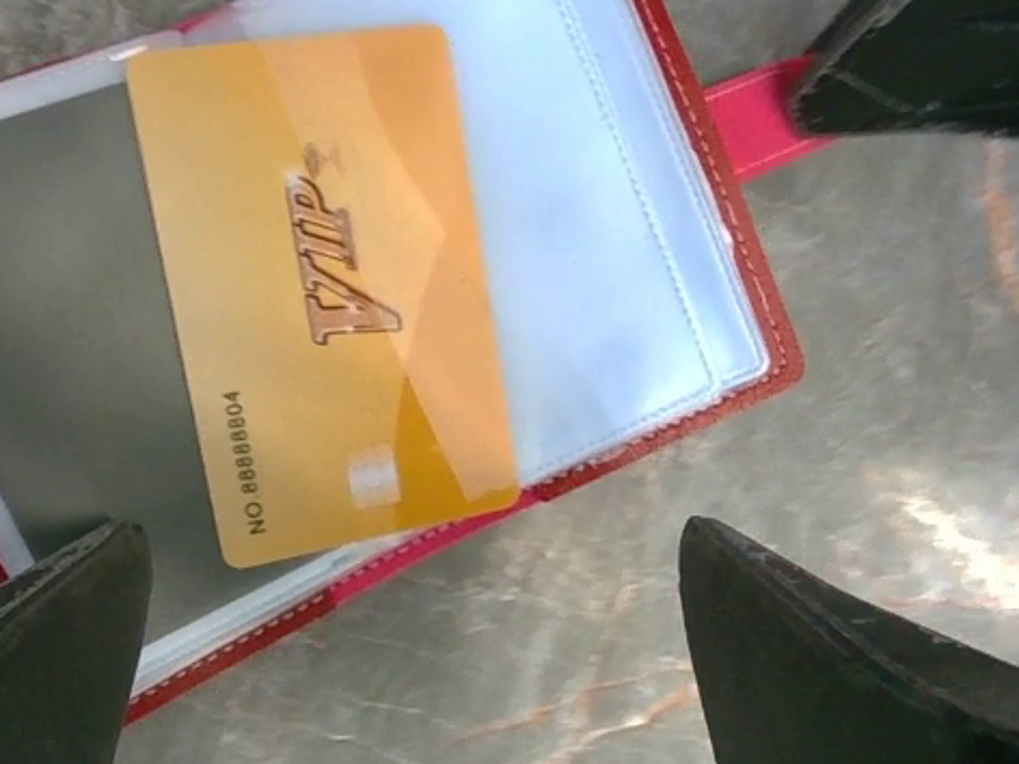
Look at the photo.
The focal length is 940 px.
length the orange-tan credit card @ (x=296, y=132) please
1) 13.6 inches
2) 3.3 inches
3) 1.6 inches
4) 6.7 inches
2)
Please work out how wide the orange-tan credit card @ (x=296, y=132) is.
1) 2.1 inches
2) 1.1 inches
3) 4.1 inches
1)
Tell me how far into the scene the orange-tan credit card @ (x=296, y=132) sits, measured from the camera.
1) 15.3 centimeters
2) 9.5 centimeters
1)
